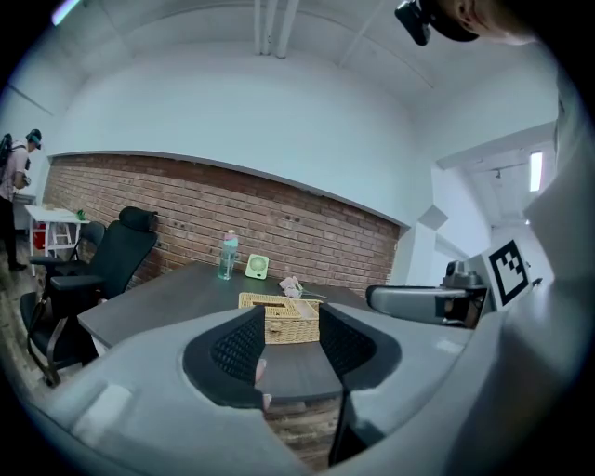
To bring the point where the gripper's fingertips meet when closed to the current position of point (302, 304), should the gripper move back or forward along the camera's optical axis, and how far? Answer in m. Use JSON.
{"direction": "forward", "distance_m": 0.366}

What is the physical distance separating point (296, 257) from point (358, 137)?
44.86 inches

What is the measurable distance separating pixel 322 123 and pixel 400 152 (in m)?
0.880

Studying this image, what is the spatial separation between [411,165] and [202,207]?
6.529 feet

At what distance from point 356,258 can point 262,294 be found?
84.7cm

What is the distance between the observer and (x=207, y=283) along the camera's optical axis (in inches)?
23.81

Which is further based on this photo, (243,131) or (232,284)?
(243,131)

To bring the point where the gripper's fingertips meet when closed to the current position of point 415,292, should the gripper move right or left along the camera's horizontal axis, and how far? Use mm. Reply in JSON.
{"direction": "right", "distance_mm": 111}

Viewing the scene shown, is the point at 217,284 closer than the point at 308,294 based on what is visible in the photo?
Yes

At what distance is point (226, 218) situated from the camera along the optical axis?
92.0cm

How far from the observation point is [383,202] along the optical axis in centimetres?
104.8

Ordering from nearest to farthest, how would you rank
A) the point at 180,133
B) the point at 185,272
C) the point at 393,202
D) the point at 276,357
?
the point at 276,357
the point at 185,272
the point at 180,133
the point at 393,202

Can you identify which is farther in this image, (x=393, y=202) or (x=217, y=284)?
(x=393, y=202)

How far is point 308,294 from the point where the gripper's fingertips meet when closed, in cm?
76.8

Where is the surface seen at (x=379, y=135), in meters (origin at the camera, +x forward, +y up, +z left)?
(1.048, 0.961, -0.800)

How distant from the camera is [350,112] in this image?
97.8cm

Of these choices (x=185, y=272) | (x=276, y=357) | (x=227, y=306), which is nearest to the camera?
(x=276, y=357)

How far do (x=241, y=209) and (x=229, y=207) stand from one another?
0.287ft

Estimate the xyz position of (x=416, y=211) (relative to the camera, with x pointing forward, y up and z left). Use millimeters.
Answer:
(1091, 235, -1163)

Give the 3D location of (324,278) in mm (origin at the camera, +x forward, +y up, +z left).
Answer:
(1085, -342, -234)

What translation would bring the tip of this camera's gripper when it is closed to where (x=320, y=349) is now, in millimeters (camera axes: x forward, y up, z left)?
(246, -292, -67)

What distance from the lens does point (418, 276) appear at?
109.2cm

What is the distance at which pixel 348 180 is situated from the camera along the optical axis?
3.179 ft

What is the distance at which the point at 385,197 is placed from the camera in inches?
41.47

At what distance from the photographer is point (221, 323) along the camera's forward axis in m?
0.080

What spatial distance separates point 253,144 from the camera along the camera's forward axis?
2.678 feet

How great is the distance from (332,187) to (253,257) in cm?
74.0
